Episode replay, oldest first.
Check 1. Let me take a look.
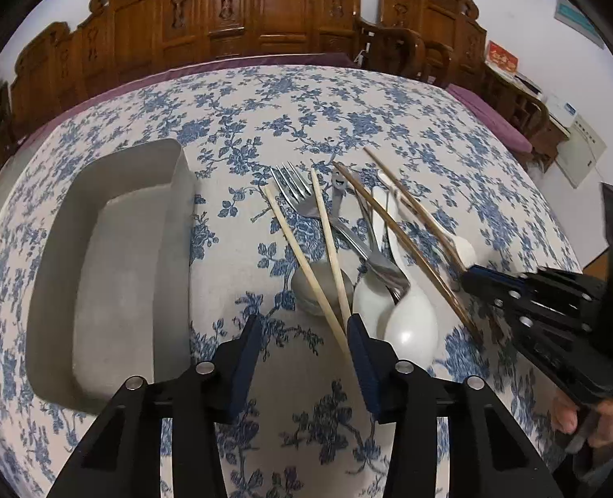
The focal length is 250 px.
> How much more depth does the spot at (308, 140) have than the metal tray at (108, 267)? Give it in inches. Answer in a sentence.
The difference in camera distance, the spot at (308, 140) minus the metal tray at (108, 267), is 4.2 inches.
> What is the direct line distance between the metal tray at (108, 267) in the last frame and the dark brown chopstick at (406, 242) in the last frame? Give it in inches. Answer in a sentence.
The vector from the metal tray at (108, 267) in the last frame to the dark brown chopstick at (406, 242) in the last frame has a length of 10.1 inches.
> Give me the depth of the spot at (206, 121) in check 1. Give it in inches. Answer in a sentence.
The depth of the spot at (206, 121) in check 1 is 11.1 inches.
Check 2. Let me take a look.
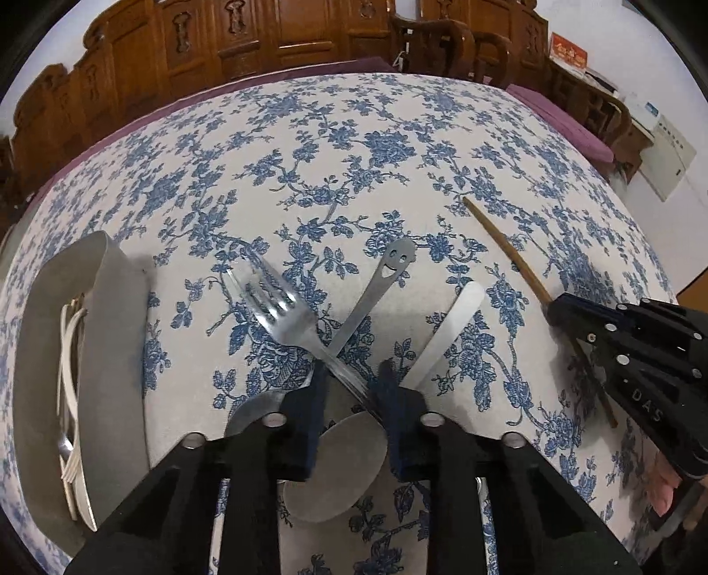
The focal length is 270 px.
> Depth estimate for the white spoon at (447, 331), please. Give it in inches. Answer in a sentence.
The camera is separated from the white spoon at (447, 331) by 5.7 inches.
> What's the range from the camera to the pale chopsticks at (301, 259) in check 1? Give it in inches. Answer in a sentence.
The estimated depth of the pale chopsticks at (301, 259) in check 1 from the camera is 6.6 inches.
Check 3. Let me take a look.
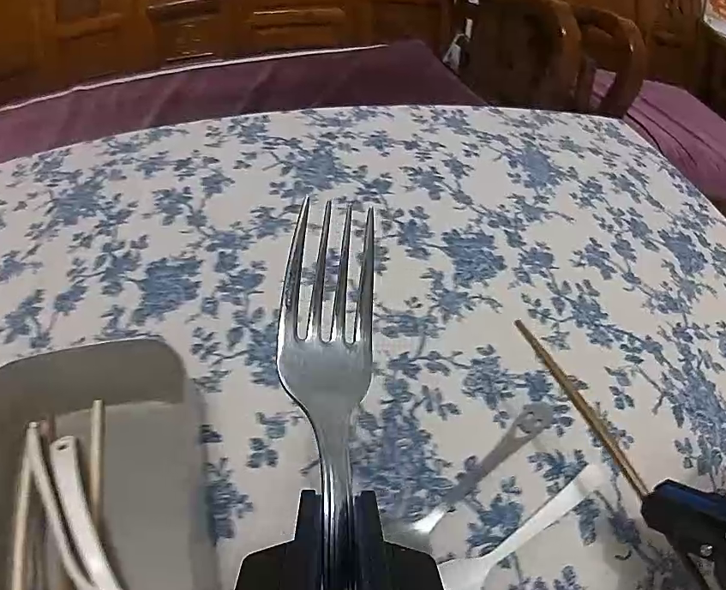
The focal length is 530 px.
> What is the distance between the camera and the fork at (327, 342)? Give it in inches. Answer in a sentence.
The fork at (327, 342) appears at a camera distance of 5.7 inches.
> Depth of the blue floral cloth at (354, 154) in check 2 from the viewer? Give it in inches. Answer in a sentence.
The distance between the camera and the blue floral cloth at (354, 154) in check 2 comes out to 8.7 inches.
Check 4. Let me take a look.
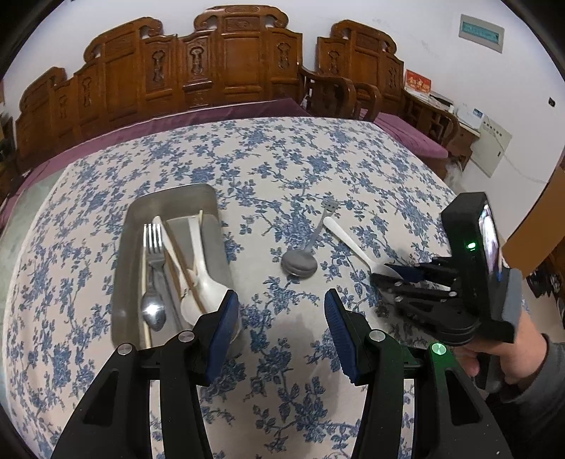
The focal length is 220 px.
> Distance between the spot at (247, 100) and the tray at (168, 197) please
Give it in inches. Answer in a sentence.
The straight-line distance between the spot at (247, 100) and the tray at (168, 197) is 41.2 inches.
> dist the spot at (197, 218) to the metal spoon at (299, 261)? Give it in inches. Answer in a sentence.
Between the spot at (197, 218) and the metal spoon at (299, 261), the distance is 5.7 inches.
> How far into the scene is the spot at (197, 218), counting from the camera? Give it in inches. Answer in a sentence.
Measured from the camera, the spot at (197, 218) is 10.8 inches away.
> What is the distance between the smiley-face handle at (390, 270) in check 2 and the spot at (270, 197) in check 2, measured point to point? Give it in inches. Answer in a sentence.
Going straight from the smiley-face handle at (390, 270) in check 2 to the spot at (270, 197) in check 2 covers 4.4 inches.
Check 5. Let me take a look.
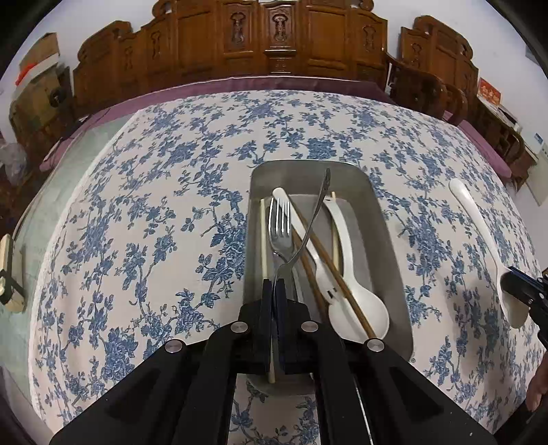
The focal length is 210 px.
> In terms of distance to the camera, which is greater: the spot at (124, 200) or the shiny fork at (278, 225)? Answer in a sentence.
Of the spot at (124, 200) and the shiny fork at (278, 225), the one with the larger depth is the spot at (124, 200).
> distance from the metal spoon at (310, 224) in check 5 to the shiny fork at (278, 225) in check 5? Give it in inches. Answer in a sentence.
The distance separating the metal spoon at (310, 224) in check 5 and the shiny fork at (278, 225) in check 5 is roughly 1.4 inches.
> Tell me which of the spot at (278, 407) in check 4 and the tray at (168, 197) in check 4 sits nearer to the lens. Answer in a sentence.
Between the spot at (278, 407) in check 4 and the tray at (168, 197) in check 4, the one more in the foreground is the spot at (278, 407) in check 4.
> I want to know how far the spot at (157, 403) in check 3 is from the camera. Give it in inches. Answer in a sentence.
The camera sees the spot at (157, 403) in check 3 at a depth of 11.2 inches.
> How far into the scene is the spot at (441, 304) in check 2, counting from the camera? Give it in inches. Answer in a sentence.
Along the camera's viewing axis, the spot at (441, 304) in check 2 is 6.0 inches out.
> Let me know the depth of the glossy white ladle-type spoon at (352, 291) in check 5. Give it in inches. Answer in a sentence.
The range from the camera to the glossy white ladle-type spoon at (352, 291) in check 5 is 6.9 inches.
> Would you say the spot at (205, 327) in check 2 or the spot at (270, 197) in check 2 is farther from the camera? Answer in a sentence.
Given the spot at (205, 327) in check 2 and the spot at (270, 197) in check 2, the farther one from the lens is the spot at (270, 197) in check 2.
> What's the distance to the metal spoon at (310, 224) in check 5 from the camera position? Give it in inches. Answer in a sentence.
Measured from the camera, the metal spoon at (310, 224) in check 5 is 8.7 inches away.
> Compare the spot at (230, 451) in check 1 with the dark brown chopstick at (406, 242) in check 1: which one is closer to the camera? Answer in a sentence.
In the depth comparison of the spot at (230, 451) in check 1 and the dark brown chopstick at (406, 242) in check 1, the closer one is the spot at (230, 451) in check 1.
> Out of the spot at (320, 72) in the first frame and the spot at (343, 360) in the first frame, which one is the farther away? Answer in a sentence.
Out of the spot at (320, 72) in the first frame and the spot at (343, 360) in the first frame, the one further from the camera is the spot at (320, 72) in the first frame.
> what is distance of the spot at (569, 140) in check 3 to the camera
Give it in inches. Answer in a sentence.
From the lens, the spot at (569, 140) in check 3 is about 23.2 inches away.
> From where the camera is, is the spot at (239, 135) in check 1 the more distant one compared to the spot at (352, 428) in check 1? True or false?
true
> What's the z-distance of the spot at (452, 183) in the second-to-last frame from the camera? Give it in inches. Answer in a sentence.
Looking through the camera, the spot at (452, 183) in the second-to-last frame is about 51.4 inches away.
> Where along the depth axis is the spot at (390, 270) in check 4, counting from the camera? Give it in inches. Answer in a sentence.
The depth of the spot at (390, 270) in check 4 is 9.5 inches.
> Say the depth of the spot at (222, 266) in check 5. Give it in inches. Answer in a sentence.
From where the picture was taken, the spot at (222, 266) in check 5 is about 8.1 inches away.
